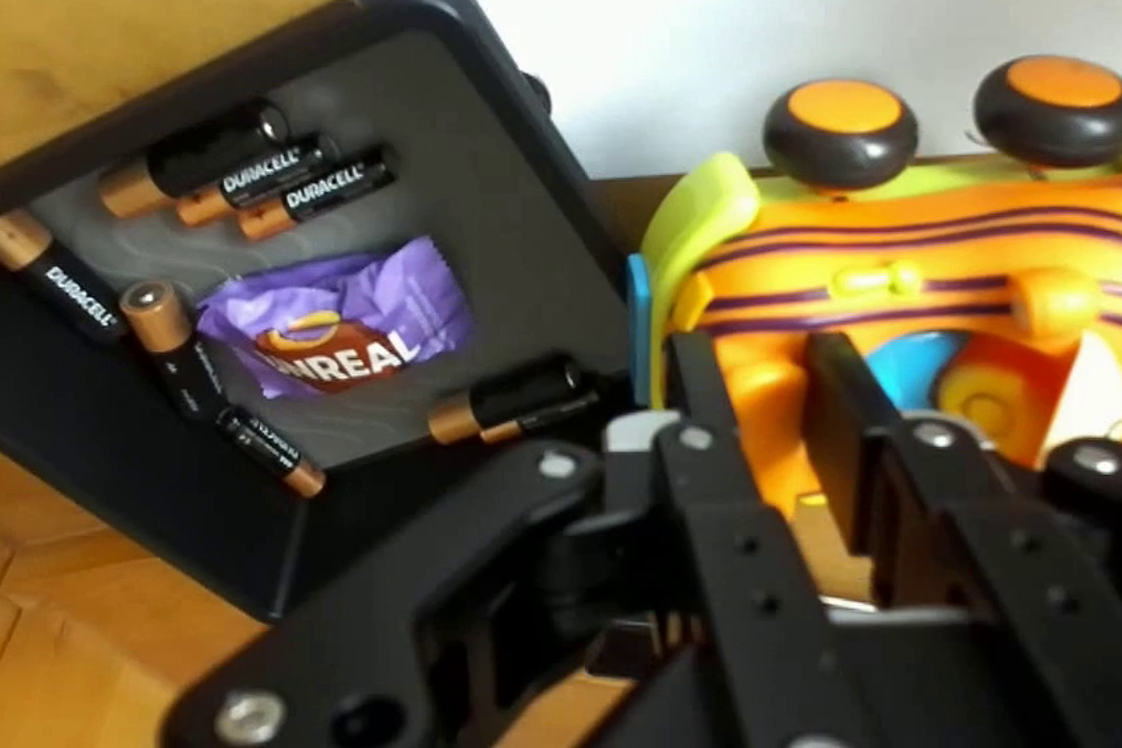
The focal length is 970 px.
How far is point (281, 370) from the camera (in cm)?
27.2
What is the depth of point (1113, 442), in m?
0.124
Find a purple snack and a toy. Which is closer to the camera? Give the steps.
Purple snack: pixel (328, 321), depth ≈ 25.8 cm
Toy: pixel (1029, 275), depth ≈ 16.2 cm
Comparison: 16.2 < 25.8
Closer: toy
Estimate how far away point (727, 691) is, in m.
0.077
